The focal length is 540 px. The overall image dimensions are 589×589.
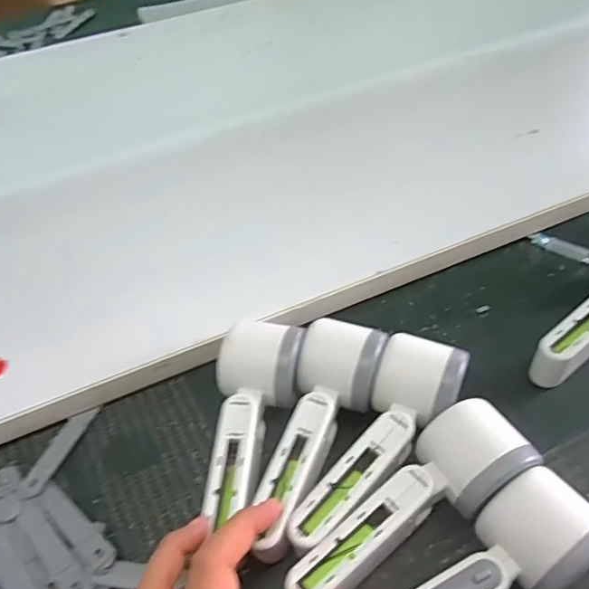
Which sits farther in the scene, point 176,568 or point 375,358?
point 375,358

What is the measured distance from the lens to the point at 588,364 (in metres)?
0.406

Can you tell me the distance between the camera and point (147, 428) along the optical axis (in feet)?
1.280

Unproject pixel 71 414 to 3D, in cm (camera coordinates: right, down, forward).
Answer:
(-16.5, 9.0, 39.3)

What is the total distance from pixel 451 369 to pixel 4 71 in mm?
689

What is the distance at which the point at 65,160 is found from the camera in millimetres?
657

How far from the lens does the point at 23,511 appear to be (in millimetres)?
343

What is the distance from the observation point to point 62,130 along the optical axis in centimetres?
67.6

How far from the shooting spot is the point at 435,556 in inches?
12.43

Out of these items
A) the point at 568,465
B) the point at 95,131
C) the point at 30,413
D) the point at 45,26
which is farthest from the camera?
the point at 45,26

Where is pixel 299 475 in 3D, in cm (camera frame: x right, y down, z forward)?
(0.3, 11.0, 31.7)

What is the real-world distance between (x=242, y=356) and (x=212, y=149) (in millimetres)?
421

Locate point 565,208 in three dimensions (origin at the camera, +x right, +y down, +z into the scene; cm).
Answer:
(25.1, -7.8, 50.4)

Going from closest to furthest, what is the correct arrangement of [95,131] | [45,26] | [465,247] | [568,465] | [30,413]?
[568,465] → [30,413] → [465,247] → [95,131] → [45,26]

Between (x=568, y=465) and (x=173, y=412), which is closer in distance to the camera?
(x=568, y=465)

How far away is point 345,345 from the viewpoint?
1.186ft

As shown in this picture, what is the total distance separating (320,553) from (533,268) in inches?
12.70

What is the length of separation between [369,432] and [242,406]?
8.4 cm

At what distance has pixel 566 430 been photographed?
1.226 ft

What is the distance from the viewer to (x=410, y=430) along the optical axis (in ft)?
1.091

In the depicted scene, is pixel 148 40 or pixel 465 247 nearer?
pixel 465 247

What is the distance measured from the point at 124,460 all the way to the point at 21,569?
0.292ft

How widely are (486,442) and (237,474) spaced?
14.8cm
